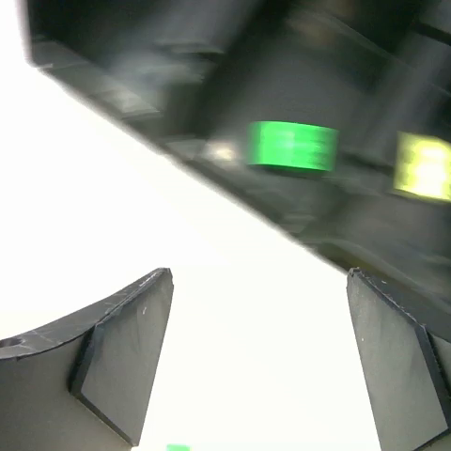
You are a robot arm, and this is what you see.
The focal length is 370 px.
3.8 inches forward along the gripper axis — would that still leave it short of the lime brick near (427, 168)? yes
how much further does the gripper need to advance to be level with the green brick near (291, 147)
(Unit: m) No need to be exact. 0.13
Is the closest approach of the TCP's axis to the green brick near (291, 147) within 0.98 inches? no
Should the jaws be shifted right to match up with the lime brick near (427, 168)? yes
